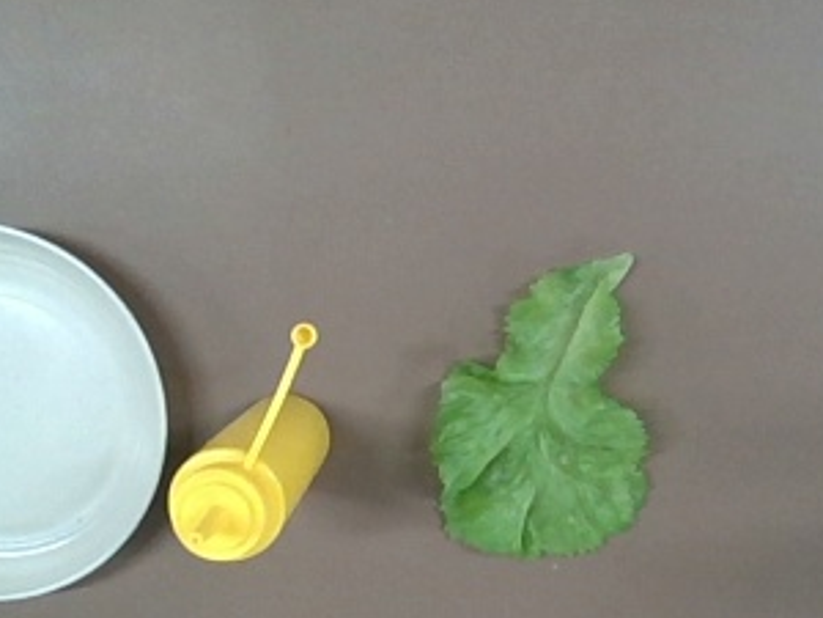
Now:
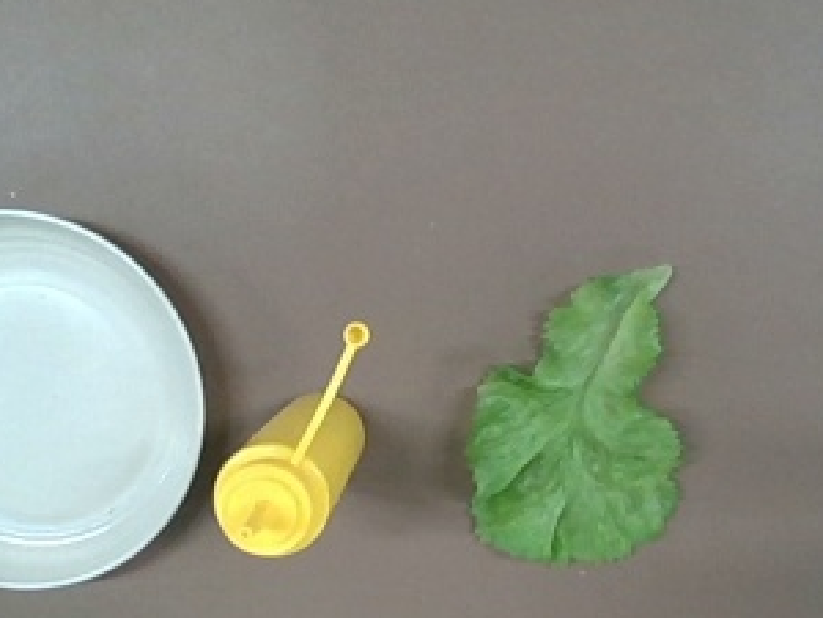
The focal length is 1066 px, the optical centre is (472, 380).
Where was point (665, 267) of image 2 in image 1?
[625, 256]
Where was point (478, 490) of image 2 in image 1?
[445, 486]
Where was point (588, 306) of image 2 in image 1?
[549, 297]
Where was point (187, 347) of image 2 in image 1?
[147, 353]
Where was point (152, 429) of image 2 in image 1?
[116, 437]
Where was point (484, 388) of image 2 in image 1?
[447, 384]
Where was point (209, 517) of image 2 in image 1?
[169, 524]
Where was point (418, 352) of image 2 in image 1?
[380, 350]
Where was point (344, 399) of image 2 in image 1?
[305, 400]
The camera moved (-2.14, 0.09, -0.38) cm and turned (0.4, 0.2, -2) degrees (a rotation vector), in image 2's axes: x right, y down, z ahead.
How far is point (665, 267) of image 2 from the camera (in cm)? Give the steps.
In image 1: (625, 256)
Lens distortion: small
With the camera's turn undone = (625, 256) rotated by (-0.4, -0.2, 2) degrees = (625, 269)
Shift in x = 625 − 665 = -40 px
Pixels from centre = 625 − 472 = 153 px
Depth = (focal length × move right − pixels from centre × move ahead) ÷ shift = (1066 × (-2.14) − 153 × (-0.38)) ÷ (-40) = (-2281.24 − (-58.14)) ÷ (-40) = -2223.1 ÷ (-40) = 55.6 cm
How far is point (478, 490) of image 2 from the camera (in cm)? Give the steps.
In image 1: (445, 486)
Lens distortion: small
With the camera's turn undone = (445, 486) rotated by (-0.4, -0.2, 2) degrees = (437, 492)
Shift in x = 437 − 478 = -41 px
Pixels from centre = 437 − 472 = -35 px
Depth = (focal length × move right − pixels from centre × move ahead) ÷ shift = (1066 × (-2.14) − (-35) × (-0.38)) ÷ (-41) = (-2281.24 − 13.3) ÷ (-41) = -2294.54 ÷ (-41) = 56.0 cm
